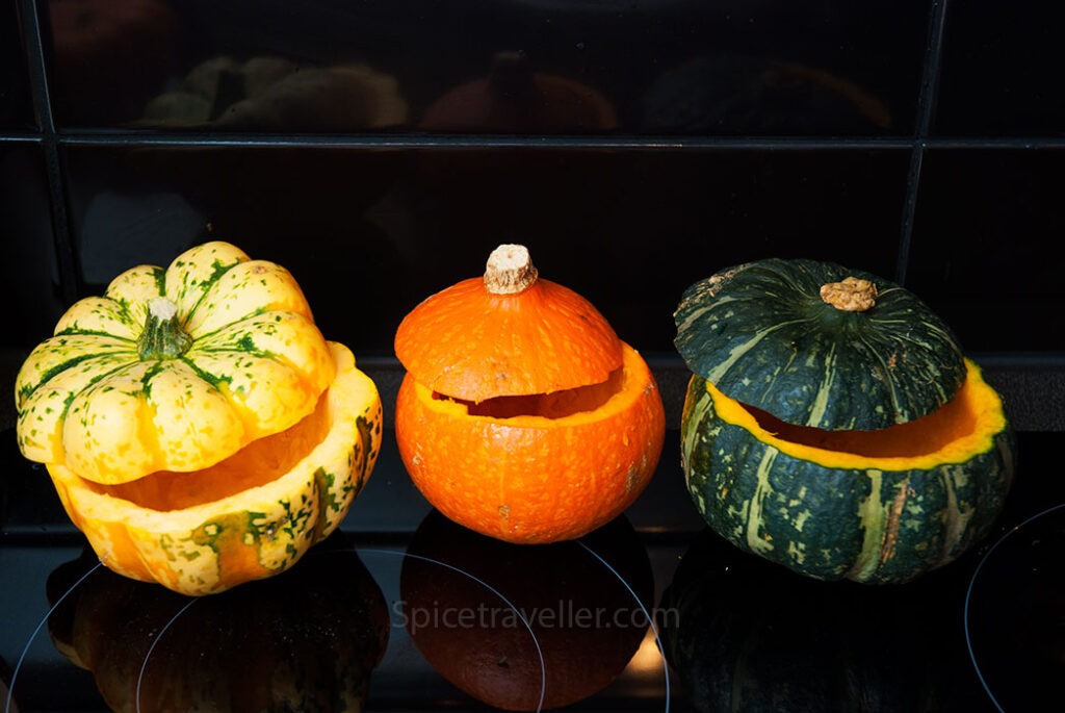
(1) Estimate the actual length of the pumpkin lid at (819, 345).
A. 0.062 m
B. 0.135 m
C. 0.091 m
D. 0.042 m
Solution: B.
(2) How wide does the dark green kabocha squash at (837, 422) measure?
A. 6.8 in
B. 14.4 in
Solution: A.
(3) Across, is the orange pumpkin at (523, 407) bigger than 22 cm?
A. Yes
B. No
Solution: B.
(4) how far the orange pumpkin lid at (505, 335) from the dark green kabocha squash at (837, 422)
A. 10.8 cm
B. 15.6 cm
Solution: B.
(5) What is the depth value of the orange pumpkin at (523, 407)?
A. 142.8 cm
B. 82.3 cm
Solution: B.
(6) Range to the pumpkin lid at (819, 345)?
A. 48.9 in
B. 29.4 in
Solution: B.
